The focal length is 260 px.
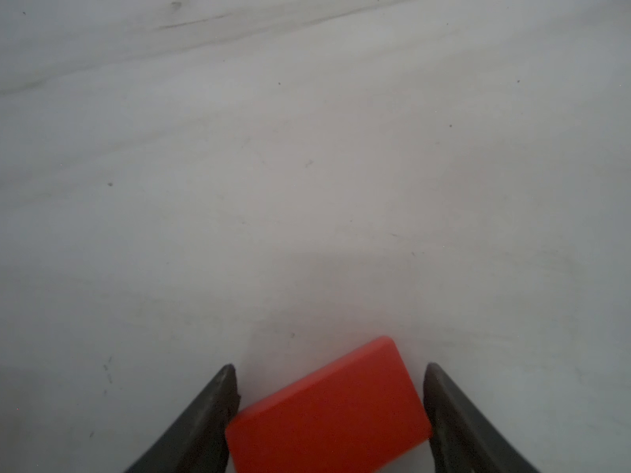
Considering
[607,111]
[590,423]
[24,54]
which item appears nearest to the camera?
[590,423]

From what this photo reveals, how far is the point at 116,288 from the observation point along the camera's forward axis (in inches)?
4.47

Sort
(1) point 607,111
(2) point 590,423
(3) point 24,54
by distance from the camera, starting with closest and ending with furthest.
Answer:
(2) point 590,423 → (1) point 607,111 → (3) point 24,54

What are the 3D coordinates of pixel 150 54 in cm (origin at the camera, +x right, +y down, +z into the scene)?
(-8.8, -9.2, 14.6)

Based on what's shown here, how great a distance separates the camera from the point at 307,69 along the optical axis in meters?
0.14

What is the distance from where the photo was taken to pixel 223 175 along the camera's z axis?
12.4 cm

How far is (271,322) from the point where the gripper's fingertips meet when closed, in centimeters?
3.1

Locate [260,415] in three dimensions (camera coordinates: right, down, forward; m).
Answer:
(-0.017, 0.051, 0.084)

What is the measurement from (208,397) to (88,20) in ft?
0.65

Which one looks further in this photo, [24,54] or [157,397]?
[24,54]

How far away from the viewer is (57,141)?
0.13m

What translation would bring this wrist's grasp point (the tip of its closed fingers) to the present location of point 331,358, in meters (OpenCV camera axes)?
(0.001, -0.005, 0.008)

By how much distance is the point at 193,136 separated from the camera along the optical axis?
0.13m

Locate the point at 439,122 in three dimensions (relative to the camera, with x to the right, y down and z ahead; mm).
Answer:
(62, -53, 127)

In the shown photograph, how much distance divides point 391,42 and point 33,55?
0.19 m

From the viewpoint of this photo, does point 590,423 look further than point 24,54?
No

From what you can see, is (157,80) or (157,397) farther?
(157,80)

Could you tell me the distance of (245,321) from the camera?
0.355 feet

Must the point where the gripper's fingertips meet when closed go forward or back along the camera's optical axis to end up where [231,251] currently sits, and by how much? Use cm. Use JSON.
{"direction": "forward", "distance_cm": 2.0}

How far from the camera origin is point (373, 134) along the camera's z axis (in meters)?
0.13

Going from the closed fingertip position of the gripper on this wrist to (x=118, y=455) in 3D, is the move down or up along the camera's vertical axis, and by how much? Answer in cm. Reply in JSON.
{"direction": "down", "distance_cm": 2.3}

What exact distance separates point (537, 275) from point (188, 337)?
0.14 meters

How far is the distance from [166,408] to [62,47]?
18.1 cm

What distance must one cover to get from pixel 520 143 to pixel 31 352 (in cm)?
22.5

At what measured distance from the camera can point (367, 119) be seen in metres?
0.13

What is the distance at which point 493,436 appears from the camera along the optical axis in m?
0.06

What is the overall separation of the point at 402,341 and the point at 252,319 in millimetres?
60
